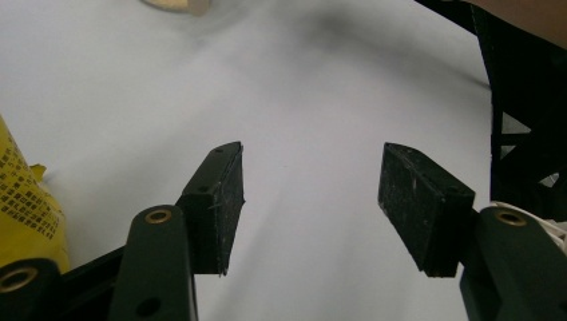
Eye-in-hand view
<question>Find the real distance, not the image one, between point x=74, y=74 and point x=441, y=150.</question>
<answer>12.5in</answer>
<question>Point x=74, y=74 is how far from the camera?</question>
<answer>8.2in</answer>
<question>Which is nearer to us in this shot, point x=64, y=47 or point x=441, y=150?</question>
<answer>point x=64, y=47</answer>
